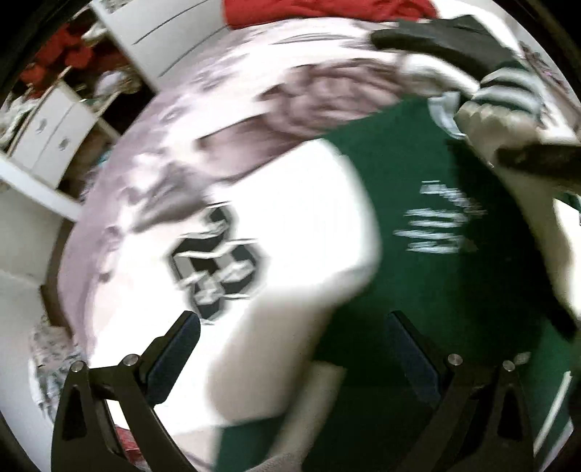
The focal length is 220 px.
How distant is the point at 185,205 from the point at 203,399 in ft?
0.766

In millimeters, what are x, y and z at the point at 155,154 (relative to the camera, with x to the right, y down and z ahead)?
(-248, -169, 326)

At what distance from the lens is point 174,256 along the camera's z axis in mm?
241

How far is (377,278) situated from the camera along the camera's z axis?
0.566ft

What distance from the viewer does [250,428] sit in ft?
0.548

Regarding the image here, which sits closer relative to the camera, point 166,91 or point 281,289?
point 281,289

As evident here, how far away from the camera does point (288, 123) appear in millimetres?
275

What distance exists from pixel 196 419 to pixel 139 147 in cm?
49.0

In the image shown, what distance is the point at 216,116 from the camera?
0.315m

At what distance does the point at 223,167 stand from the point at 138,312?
0.221 m

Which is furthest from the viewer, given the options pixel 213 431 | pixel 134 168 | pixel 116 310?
pixel 134 168

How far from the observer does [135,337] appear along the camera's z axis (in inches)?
8.77

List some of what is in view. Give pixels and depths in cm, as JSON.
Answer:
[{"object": "pale pink floral bedsheet", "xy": [153, 174], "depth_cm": 30.6}]

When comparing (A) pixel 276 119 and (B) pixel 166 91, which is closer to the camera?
(A) pixel 276 119

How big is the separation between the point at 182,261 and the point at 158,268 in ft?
0.133

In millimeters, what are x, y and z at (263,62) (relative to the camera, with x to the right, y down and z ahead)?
(-63, -401, 359)

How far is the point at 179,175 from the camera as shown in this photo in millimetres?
285

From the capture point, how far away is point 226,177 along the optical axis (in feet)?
0.859
